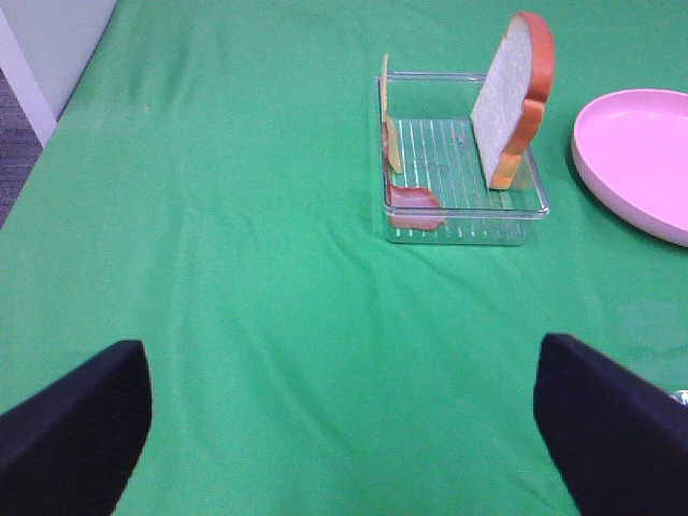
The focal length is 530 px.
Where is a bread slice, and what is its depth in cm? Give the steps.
Position in the image: (507, 113)
Endpoints: (483, 172), (544, 22)
Apparent span = √((544 - 483)² + (172 - 22)²) = 162 px
Physical span ≈ 13.9 cm
Depth = focal length × physical span / apparent span = 530 × 13.9 / 162 = 45.5 cm
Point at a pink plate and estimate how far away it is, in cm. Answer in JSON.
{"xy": [629, 142], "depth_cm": 55.2}
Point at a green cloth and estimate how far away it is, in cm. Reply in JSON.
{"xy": [342, 371], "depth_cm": 38.5}
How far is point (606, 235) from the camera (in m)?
0.475
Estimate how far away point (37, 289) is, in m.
0.423
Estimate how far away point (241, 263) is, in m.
0.444
